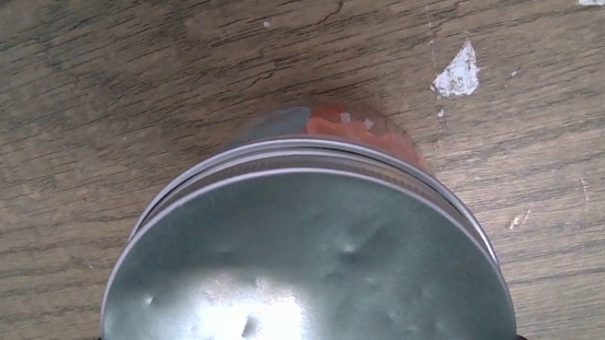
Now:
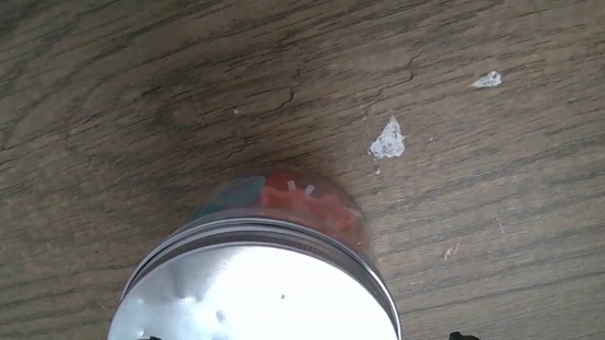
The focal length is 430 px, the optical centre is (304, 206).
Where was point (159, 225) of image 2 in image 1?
[161, 169]
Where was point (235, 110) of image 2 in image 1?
[266, 22]
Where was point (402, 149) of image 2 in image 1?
[474, 85]
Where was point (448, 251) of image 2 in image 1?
[515, 220]
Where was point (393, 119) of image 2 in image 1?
[468, 45]
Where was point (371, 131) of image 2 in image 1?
[438, 59]
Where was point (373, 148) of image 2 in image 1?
[438, 82]
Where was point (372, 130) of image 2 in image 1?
[439, 58]
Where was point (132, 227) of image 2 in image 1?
[129, 170]
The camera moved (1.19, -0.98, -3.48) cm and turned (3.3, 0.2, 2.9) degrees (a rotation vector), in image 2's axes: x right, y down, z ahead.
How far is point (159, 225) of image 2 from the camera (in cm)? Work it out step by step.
Same point in image 1: (161, 169)
Lens distortion: small
Corrected for the turn = (161, 169) rotated by (-3.3, -0.2, -2.9) degrees = (159, 201)
Disparity in y = 201 - 225 = -24 px
Pixels from centre = 201 - 206 = -5 px
Depth = (focal length * move down - pixels from centre * move ahead) / disparity = (430 * (-0.98) - (-5) * (-3.48)) / (-24) = (-421.4 - 17.4) / (-24) = -438.8 / (-24) = 18.3 cm
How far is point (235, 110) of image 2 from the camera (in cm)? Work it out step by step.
Same point in image 1: (266, 22)
Lens distortion: small
Corrected for the turn = (266, 22) rotated by (-3.3, -0.2, -2.9) degrees = (257, 53)
Disparity in y = 53 - 110 = -57 px
Pixels from centre = 53 - 206 = -153 px
Depth = (focal length * move down - pixels from centre * move ahead) / disparity = (430 * (-0.98) - (-153) * (-3.48)) / (-57) = (-421.4 - 532.44) / (-57) = -953.84 / (-57) = 16.7 cm
